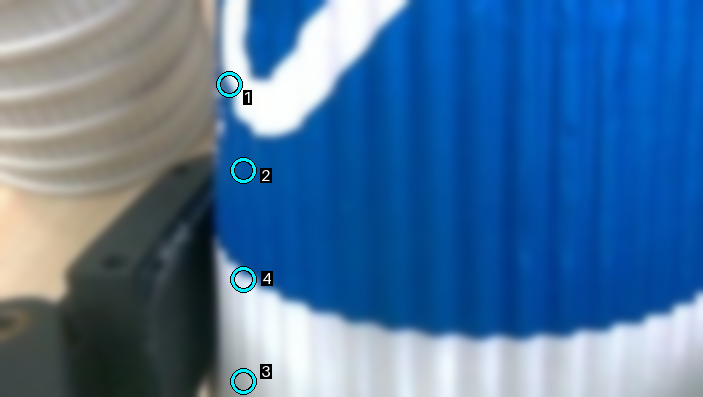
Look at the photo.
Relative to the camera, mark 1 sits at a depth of 6 centimeters.
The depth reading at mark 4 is 7 centimeters.
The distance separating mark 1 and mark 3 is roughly 3 centimeters.
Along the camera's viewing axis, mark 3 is 7 centimeters out.
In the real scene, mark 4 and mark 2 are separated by 1 centimeter, point to point.
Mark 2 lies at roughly 6 centimeters from the camera.
